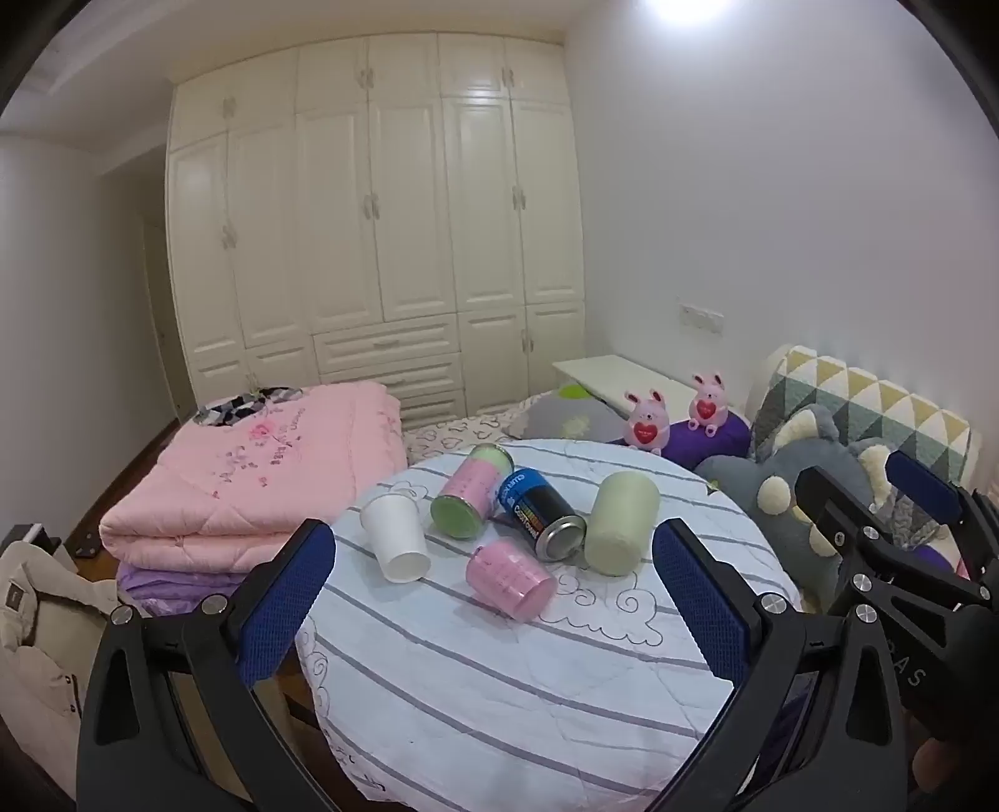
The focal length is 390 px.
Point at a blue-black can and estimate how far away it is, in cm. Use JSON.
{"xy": [556, 531], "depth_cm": 38.2}
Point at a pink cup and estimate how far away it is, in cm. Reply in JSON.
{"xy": [507, 576], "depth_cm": 32.3}
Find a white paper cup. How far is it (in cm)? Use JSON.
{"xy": [393, 525], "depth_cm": 39.1}
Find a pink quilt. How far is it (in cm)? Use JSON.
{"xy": [226, 495], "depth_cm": 78.7}
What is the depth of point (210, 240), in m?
1.48
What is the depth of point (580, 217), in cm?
202.9
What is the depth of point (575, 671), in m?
0.27
